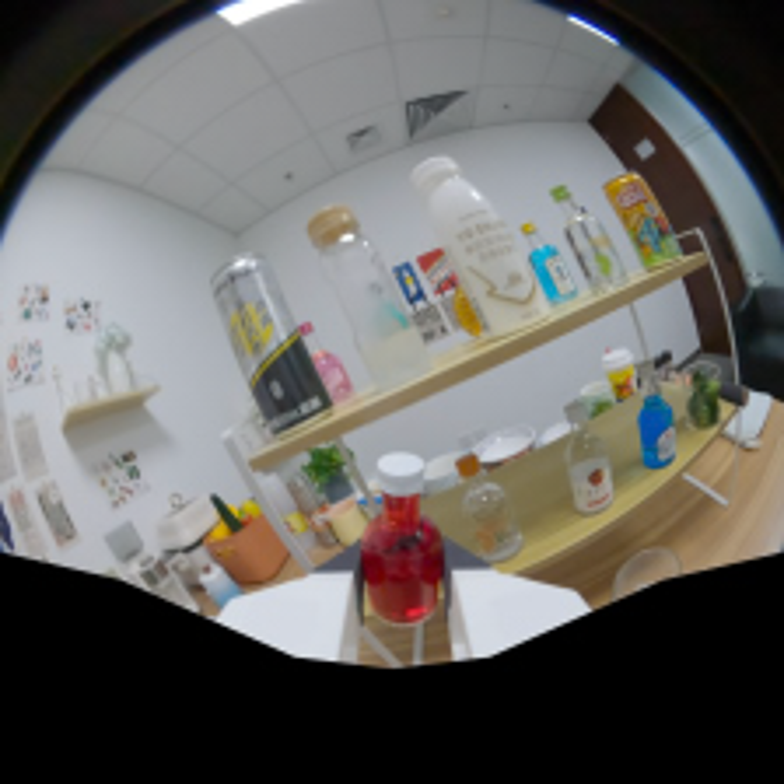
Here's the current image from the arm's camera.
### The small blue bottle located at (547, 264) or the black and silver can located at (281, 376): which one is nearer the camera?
black and silver can

